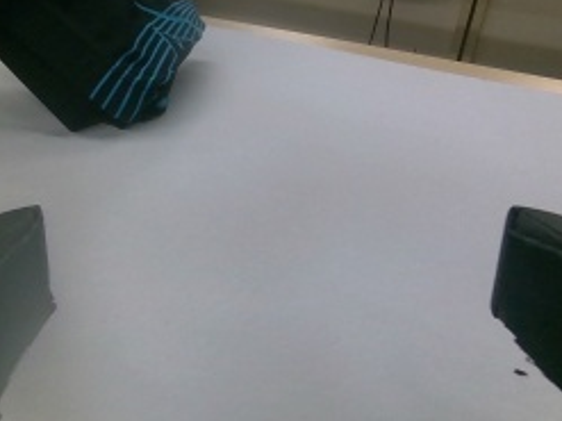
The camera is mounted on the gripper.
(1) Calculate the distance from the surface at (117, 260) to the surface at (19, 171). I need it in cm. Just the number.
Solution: 10.1
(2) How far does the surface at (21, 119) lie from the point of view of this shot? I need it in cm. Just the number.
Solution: 31.2
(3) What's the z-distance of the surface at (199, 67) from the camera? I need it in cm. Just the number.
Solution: 40.9
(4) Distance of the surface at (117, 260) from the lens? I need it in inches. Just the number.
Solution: 8.3
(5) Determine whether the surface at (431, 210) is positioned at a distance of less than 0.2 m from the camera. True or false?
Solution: false
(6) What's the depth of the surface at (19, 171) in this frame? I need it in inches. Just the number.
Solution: 10.3
